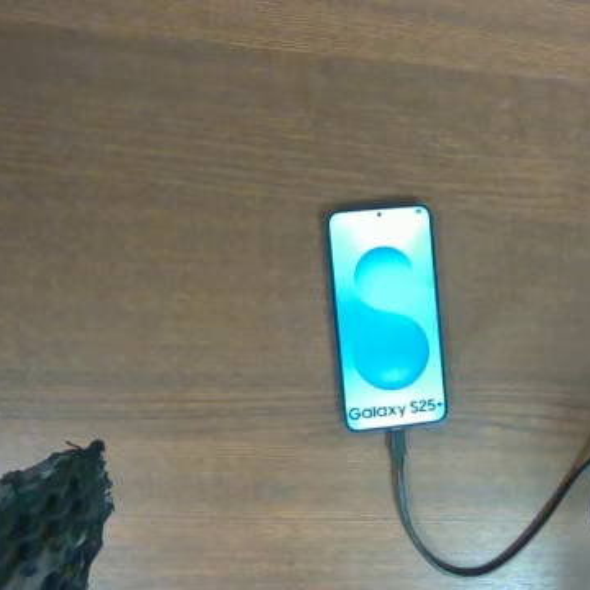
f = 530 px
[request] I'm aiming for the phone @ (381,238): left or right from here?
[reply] Right!
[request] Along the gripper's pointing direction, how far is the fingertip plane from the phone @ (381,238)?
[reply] 0.289 meters forward.
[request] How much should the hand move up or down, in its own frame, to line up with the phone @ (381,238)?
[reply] 0.059 meters down.
